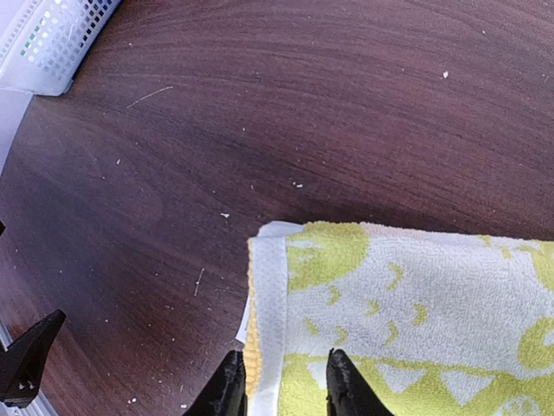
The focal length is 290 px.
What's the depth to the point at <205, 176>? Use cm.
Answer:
roughly 18.5 cm
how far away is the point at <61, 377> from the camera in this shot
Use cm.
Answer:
roughly 20.1 cm
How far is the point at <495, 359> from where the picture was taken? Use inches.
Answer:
roughly 3.6 in
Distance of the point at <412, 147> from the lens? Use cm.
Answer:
roughly 14.5 cm
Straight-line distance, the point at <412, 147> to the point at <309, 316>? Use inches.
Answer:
roughly 4.0 in
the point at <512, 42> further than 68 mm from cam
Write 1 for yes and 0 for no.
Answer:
1
